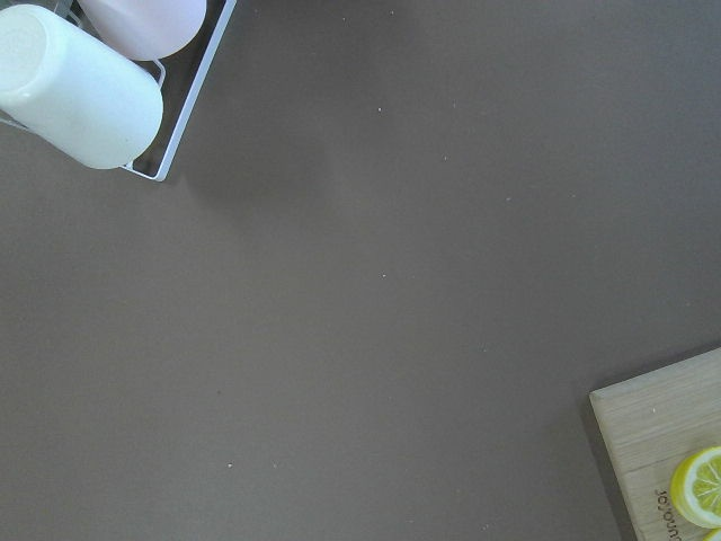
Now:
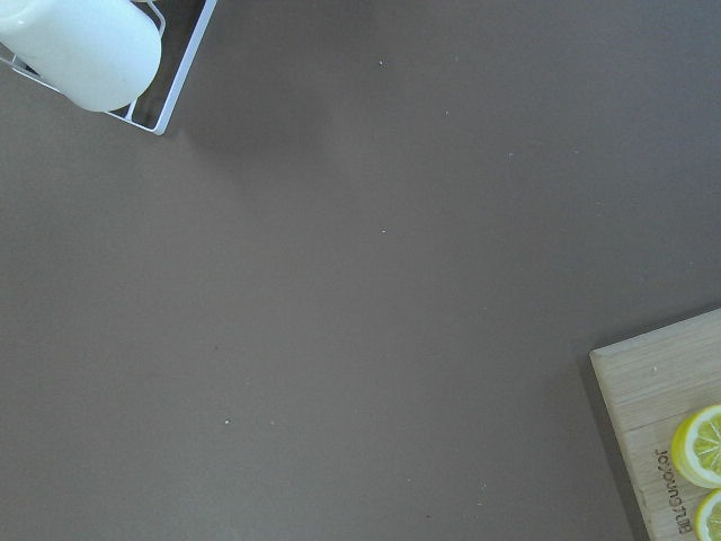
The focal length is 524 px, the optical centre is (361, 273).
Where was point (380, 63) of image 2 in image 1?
[378, 110]
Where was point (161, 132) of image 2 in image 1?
[162, 179]
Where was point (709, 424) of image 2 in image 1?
[707, 466]
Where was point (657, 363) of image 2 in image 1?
[656, 405]
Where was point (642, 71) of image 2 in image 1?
[638, 116]
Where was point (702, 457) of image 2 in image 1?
[701, 498]
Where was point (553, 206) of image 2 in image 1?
[551, 250]
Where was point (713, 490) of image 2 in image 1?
[712, 530]
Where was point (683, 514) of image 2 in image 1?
out of view
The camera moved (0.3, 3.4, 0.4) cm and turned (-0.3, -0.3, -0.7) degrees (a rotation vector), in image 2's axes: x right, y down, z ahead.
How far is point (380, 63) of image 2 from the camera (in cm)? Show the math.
Same point in image 1: (378, 110)
Lens distortion: small
Without the rotation = (378, 110) rotated by (0.3, 0.3, 0.7) degrees = (383, 107)
Disparity in y = 107 - 63 = 44 px
Pixels from centre = 107 - 273 = -166 px
Depth = (focal length · move down - pixels from centre · move ahead) / disparity = (524 · 3.4 - (-166) · 0.4) / 44 = (1781.6 - (-66.4)) / 44 = 1848 / 44 = 42.0 cm
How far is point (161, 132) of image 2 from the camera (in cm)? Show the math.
Same point in image 1: (162, 179)
Lens distortion: small
Without the rotation = (162, 179) rotated by (0.3, 0.3, 0.7) degrees = (166, 174)
Disparity in y = 174 - 132 = 42 px
Pixels from centre = 174 - 273 = -99 px
Depth = (focal length · move down - pixels from centre · move ahead) / disparity = (524 · 3.4 - (-99) · 0.4) / 42 = (1781.6 - (-39.6)) / 42 = 1821.2 / 42 = 43.4 cm
